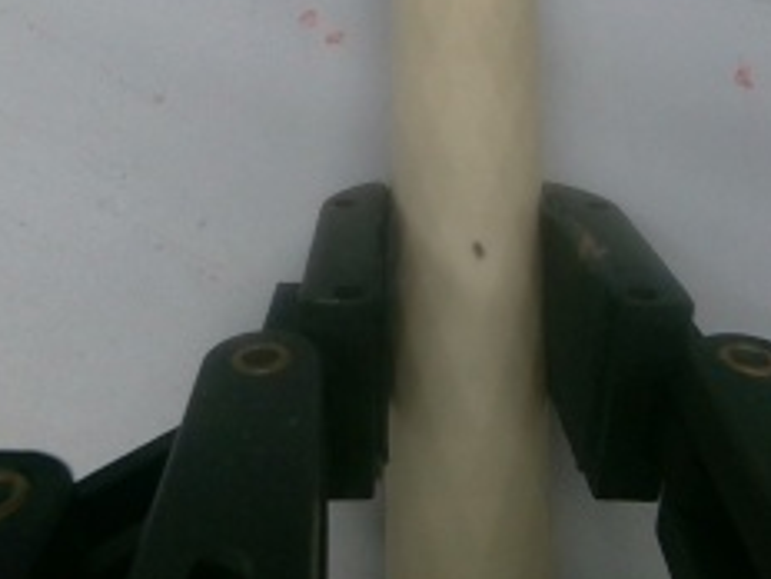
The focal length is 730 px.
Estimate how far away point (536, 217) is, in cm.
9.4
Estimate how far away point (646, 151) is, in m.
0.12
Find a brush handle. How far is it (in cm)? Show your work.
Location: (466, 161)
Endpoints: (400, 226), (536, 226)
Size in the image = 536 - 400 = 136 px
Physical size ≈ 1.7 cm
Distance = focal length × physical size / size in the image = 730 × 1.7 / 136 = 9.1 cm
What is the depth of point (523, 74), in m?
0.10
